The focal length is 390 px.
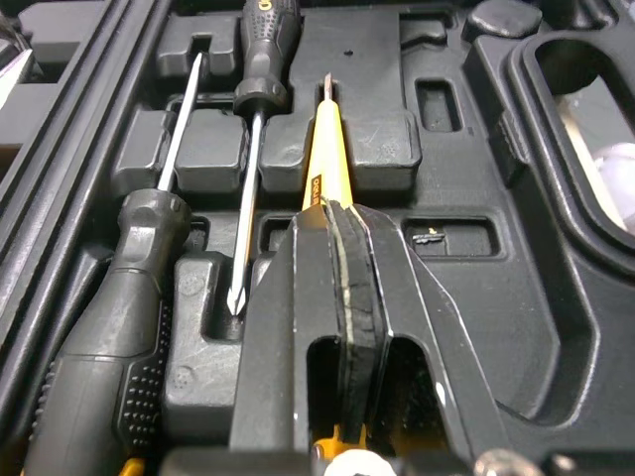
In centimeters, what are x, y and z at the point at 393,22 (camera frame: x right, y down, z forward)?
(3.1, -8.5, 15.2)

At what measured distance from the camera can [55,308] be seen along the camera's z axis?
0.096 metres

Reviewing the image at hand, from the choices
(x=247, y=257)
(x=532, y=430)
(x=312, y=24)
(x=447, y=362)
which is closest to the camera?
(x=447, y=362)

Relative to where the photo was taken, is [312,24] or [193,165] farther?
[312,24]

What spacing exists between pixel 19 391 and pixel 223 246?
5.8cm

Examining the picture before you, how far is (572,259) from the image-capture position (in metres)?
0.100

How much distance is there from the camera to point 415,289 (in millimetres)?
64

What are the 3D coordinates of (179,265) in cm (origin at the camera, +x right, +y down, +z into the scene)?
(-3.5, 0.7, 10.1)

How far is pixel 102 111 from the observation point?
0.406 ft

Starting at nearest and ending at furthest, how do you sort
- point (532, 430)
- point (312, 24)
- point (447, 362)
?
point (447, 362)
point (532, 430)
point (312, 24)

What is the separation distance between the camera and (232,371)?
0.282 feet

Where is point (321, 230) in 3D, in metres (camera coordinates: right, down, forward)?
(0.001, -0.001, 0.072)

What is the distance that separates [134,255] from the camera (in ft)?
0.318

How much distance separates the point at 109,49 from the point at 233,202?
0.076 metres

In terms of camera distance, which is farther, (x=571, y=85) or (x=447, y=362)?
(x=571, y=85)

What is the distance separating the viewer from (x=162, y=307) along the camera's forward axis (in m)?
0.094

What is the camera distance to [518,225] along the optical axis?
116mm

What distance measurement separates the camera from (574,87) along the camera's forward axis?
0.144 metres

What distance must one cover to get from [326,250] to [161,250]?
0.174 ft

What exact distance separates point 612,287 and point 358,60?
0.106 m

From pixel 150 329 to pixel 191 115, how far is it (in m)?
0.074

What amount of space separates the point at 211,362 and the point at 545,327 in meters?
0.085
